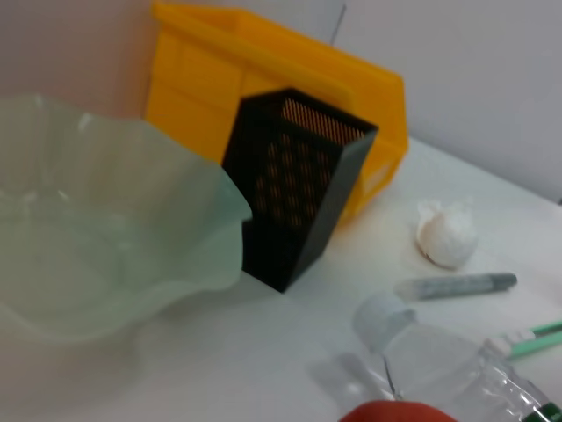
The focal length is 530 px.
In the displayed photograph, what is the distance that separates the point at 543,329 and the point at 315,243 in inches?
7.36

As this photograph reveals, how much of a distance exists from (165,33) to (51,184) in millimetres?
157

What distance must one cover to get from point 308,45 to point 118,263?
0.982 ft

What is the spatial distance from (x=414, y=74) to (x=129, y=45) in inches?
18.39

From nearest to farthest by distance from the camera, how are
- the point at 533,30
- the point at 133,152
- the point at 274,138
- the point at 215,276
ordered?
the point at 215,276 → the point at 274,138 → the point at 133,152 → the point at 533,30

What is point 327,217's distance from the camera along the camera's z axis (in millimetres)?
353

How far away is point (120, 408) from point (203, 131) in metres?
0.264

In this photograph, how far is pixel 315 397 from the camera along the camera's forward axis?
0.277 meters

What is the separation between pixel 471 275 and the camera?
431mm

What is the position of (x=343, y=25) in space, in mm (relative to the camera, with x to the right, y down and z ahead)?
(101, -279, 797)

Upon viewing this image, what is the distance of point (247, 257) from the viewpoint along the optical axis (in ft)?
1.153

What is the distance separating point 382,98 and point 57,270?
32.7 centimetres

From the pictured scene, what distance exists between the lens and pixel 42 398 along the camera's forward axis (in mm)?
229

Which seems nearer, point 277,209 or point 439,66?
point 277,209

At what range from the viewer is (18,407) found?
221 millimetres

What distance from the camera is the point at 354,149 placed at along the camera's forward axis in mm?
323

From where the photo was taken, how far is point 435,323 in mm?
375

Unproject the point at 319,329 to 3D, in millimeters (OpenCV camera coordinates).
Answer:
(27, 71, 328)

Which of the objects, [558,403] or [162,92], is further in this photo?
[162,92]

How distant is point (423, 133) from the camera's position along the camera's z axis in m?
0.802

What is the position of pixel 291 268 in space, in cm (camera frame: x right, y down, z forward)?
(1.1, 3.5, 33.8)

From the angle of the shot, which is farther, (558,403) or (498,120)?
(498,120)

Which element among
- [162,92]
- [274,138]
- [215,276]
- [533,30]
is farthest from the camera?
[533,30]
